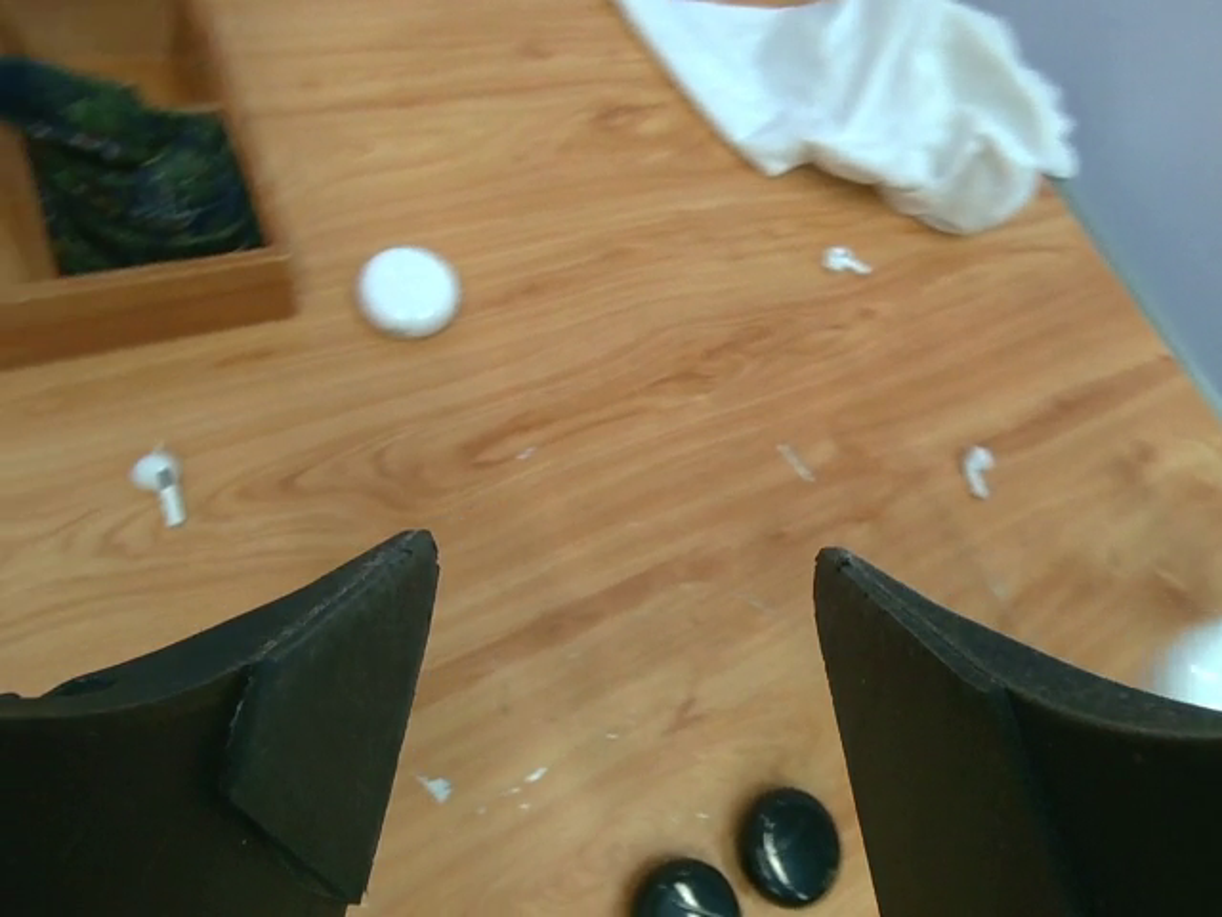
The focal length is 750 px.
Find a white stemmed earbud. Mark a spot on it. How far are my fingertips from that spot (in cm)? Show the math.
Where the fingertips would meet: at (619, 558), depth ≈ 14.9 cm
White stemmed earbud: at (159, 472), depth ≈ 31.4 cm
Ahead = object depth - fingertip depth = 31.4 - 14.9 = 16.5 cm
Right of the fingertips ≈ -19.6 cm
Down from the fingertips ≈ -1.5 cm
Total distance = √(ahead² + right² + down²) = √(16.5² + (-19.6)² + (-1.5)²) = 25.7 cm
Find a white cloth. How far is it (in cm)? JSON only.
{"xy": [905, 96], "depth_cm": 48.3}
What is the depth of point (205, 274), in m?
0.31
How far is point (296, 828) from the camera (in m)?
0.09
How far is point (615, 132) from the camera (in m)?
0.49
